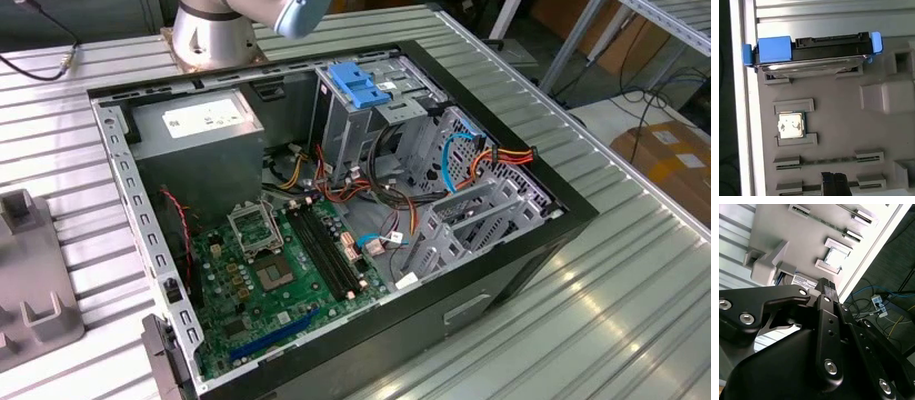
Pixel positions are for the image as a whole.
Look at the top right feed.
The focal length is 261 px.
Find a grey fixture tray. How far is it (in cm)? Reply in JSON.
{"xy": [891, 141], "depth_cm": 36.1}
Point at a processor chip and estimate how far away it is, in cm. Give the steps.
Location: (791, 126)
Opposite edges: (777, 126), (804, 124)
Span in pixels = sqrt((804 - 777)^2 + (126 - 124)^2) = 27 px
Actual span ≈ 3.6 cm
Distance from the camera = focal length * actual span / span in pixels = 261 * 3.6 / 27 = 34.8 cm
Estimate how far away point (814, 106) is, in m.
0.360
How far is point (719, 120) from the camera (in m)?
1.169
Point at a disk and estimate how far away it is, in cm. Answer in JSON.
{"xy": [812, 57], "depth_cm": 21.7}
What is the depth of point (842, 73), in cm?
32.8
